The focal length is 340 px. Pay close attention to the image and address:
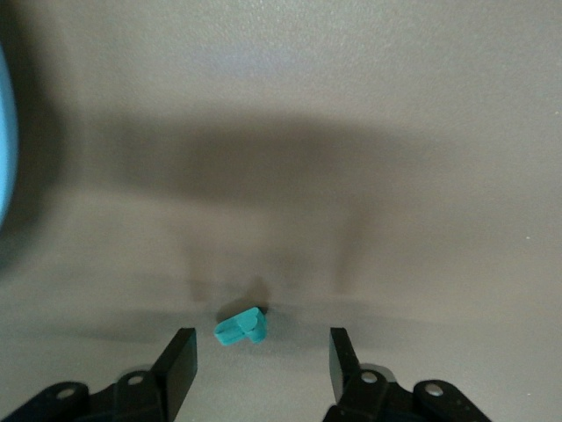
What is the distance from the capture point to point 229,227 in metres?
0.148

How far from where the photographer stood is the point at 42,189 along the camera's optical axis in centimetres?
13.6

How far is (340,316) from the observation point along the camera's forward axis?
0.551 ft

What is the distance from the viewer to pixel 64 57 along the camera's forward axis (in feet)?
0.390

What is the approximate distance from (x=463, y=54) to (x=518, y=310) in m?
0.128

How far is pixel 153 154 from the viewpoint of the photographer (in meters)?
0.134

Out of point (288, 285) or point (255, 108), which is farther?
point (288, 285)

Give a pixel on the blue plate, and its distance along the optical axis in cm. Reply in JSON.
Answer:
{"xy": [4, 149], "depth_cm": 10.3}

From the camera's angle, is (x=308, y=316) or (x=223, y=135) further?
(x=308, y=316)

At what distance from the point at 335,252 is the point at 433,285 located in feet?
0.170

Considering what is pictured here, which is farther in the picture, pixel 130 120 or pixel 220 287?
pixel 220 287

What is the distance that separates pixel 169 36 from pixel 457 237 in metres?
0.143

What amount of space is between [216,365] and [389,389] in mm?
99

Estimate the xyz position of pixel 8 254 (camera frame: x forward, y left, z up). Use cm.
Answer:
(14.7, 12.0, -1.7)

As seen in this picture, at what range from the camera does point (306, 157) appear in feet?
0.449

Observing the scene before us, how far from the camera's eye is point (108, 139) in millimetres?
131

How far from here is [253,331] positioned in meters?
0.155

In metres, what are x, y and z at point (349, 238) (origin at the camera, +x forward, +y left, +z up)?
(0.151, -0.029, -0.011)
